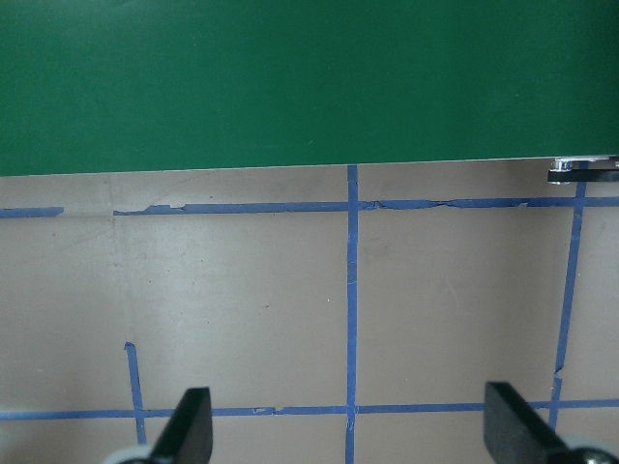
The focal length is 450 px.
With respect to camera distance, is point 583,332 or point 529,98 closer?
point 529,98

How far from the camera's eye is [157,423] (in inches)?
20.60

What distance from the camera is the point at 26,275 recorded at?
480 mm

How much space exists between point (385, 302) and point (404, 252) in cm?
5.9

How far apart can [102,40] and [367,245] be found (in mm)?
306

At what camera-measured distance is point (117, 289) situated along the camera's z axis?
1.589 ft

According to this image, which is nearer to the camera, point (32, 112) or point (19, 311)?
point (32, 112)

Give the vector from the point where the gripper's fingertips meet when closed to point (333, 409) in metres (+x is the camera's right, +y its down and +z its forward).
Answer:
(0.014, 0.146, 0.360)

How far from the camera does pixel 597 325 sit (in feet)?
1.637

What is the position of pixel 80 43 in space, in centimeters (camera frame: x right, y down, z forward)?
(-18.6, -15.4, 36.2)

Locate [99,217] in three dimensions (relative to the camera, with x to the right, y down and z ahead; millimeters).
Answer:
(-220, -16, 466)

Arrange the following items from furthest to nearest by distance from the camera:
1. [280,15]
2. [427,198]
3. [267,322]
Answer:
[267,322], [427,198], [280,15]

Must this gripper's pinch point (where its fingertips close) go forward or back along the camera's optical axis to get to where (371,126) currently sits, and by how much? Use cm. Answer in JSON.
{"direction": "forward", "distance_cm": 21.7}

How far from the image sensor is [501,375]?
0.512 metres

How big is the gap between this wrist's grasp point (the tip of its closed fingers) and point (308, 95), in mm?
274

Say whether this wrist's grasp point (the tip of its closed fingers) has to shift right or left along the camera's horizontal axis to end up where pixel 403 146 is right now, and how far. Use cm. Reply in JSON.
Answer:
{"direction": "right", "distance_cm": 6.6}

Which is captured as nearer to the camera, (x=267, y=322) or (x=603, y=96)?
(x=603, y=96)

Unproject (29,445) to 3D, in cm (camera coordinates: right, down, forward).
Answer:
(-33.3, 25.1, 52.8)

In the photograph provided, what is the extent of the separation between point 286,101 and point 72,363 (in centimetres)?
38.1

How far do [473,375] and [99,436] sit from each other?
442 millimetres

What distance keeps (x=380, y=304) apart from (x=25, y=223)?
0.385 meters

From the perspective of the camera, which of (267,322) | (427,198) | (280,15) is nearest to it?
(280,15)

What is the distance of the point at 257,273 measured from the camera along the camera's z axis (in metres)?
0.482

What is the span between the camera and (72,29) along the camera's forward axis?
35.9cm

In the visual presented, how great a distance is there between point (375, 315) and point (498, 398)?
363mm

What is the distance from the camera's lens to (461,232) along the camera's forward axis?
473mm

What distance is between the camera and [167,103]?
1.222 ft
